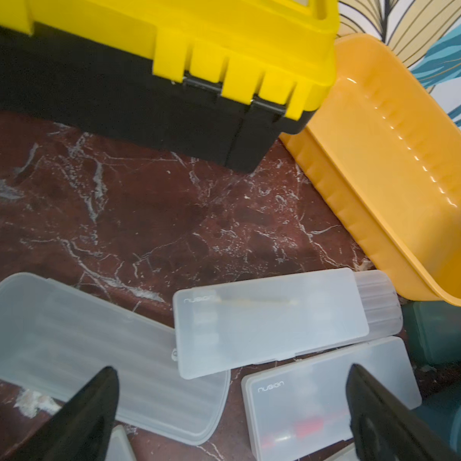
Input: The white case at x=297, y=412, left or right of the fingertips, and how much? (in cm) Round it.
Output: Right by 6 centimeters
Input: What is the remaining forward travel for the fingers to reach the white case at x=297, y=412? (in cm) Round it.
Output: 8 centimeters
